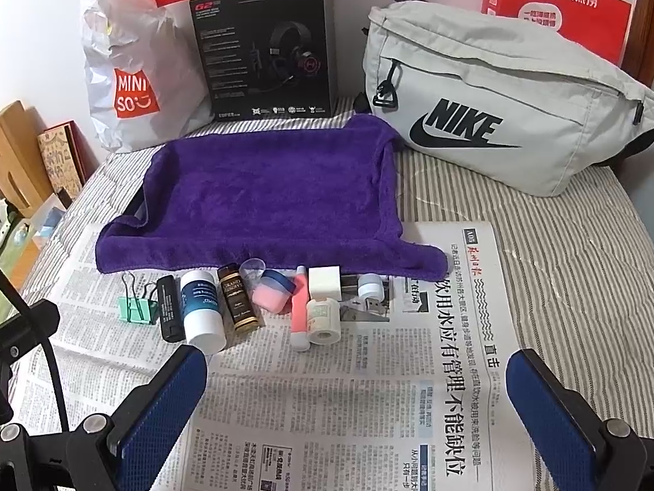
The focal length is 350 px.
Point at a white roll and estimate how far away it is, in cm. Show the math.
Position in the image: (322, 312)
Opposite edges: (321, 300), (325, 344)
Span in pixels = sqrt((325 - 321)^2 + (344 - 300)^2) = 44 px
True span ≈ 3.8 cm
Distance from the camera = focal length * true span / span in pixels = 350 * 3.8 / 44 = 30.2 cm
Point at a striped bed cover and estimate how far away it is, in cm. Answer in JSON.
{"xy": [593, 302], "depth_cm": 31.1}
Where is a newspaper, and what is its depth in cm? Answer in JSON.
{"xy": [373, 459], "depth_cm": 22.9}
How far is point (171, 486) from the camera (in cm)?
20.3
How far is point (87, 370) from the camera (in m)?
0.264
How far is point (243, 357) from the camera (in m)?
0.288
